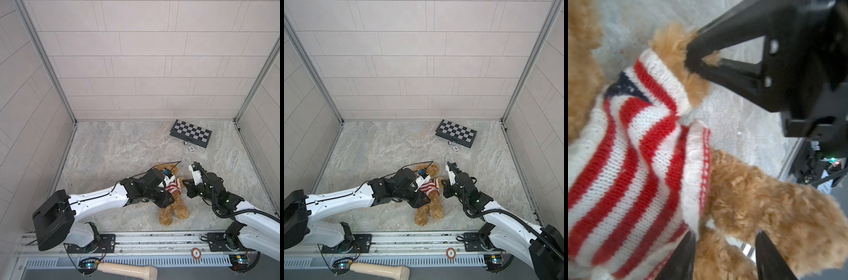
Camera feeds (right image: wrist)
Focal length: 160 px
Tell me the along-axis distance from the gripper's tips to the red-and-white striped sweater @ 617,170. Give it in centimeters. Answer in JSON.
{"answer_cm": 1.5}
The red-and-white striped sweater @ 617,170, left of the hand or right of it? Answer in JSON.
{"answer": "left"}
